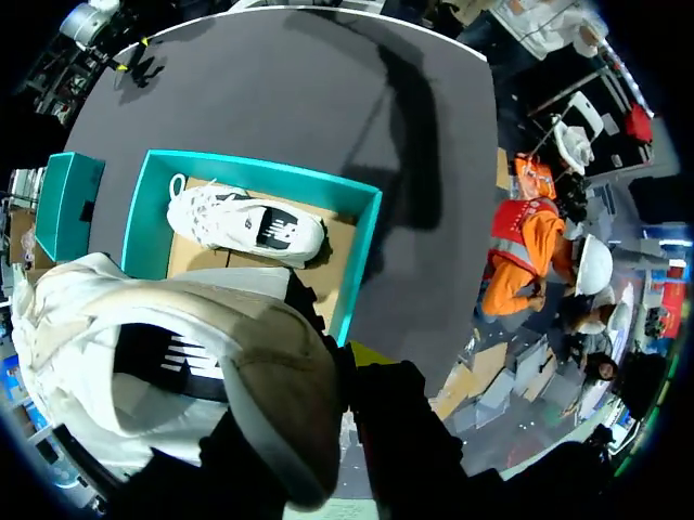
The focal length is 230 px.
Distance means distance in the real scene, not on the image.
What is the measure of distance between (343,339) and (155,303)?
228 mm

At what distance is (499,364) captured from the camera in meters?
1.261

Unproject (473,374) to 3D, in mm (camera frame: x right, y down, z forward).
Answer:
(929, 797, 1246)

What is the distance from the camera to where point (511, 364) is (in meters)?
1.268

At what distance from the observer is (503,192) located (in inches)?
45.82

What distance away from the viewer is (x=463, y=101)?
0.397 meters

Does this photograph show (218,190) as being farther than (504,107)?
No

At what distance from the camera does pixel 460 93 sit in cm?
39.6

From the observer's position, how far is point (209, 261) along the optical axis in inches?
15.13

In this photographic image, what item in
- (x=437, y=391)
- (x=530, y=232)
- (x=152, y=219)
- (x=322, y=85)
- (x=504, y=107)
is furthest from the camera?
(x=504, y=107)

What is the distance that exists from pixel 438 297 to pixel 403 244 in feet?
0.417

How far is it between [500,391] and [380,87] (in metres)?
2.049

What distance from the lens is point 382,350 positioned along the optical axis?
0.413 m

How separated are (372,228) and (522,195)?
157.4 cm

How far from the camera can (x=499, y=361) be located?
1259 millimetres

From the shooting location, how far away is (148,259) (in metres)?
0.314

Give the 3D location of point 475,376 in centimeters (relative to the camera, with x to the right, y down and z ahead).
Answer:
(95.6, 82.3, 124.9)

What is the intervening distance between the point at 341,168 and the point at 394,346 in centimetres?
34.9

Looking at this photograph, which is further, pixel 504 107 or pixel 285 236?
pixel 504 107

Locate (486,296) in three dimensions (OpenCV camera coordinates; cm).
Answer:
(64.1, 16.1, 84.4)

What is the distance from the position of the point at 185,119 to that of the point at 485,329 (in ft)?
5.785

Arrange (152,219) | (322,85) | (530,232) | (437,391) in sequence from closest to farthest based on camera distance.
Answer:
1. (152,219)
2. (322,85)
3. (437,391)
4. (530,232)

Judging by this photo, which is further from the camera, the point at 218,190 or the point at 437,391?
the point at 437,391
